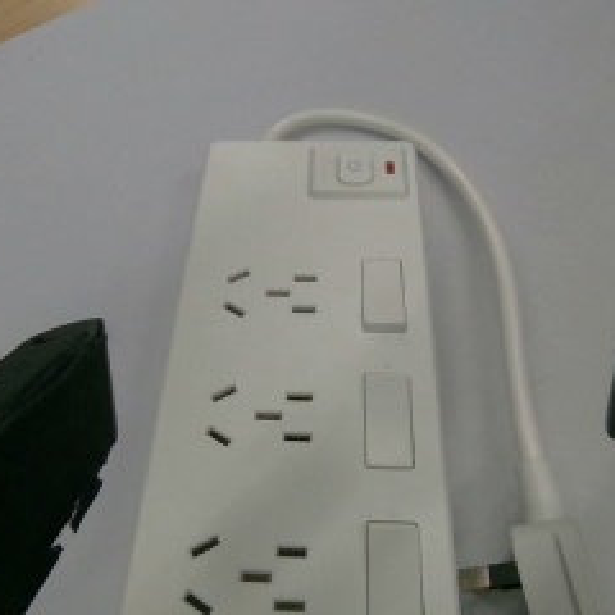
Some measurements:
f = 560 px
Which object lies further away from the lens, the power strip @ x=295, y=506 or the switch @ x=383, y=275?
switch
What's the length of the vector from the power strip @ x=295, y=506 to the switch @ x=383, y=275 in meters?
0.08
